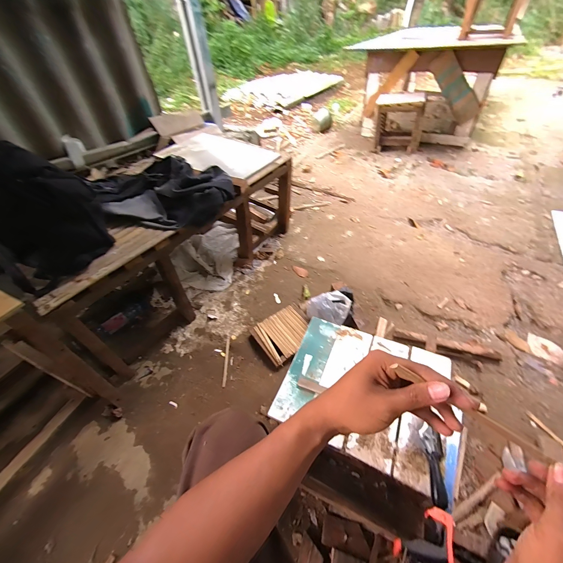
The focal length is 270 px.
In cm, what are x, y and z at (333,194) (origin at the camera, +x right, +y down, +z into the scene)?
(41.1, -68.5, 209.9)

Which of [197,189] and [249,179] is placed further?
[249,179]

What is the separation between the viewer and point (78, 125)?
5.631ft

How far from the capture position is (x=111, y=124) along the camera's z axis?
1.811 meters

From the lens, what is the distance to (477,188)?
6.718 feet

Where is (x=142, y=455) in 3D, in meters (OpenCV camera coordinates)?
(-0.435, 0.541, 0.834)

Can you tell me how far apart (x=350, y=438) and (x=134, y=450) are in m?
0.713

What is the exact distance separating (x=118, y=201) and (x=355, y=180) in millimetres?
1913

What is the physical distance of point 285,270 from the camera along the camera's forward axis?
1.418 m

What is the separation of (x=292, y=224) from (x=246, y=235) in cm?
52.5

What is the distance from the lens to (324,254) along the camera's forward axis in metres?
1.517

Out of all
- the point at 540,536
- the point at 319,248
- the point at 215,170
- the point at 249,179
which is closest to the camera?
the point at 540,536

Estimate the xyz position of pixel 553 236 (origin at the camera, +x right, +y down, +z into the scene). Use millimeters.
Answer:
(1578, -262, 1552)

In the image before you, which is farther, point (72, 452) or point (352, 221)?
point (352, 221)

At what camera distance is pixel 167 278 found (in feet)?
3.333

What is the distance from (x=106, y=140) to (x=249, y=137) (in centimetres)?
104.9

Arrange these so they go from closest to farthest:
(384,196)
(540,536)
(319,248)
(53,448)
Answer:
1. (540,536)
2. (53,448)
3. (319,248)
4. (384,196)

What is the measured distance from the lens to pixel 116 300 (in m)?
1.287

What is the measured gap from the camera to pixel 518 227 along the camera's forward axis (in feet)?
5.370

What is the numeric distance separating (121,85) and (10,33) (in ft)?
1.602

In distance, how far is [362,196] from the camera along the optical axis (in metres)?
2.048

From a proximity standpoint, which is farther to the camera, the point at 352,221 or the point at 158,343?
the point at 352,221

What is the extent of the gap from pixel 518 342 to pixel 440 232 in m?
0.814
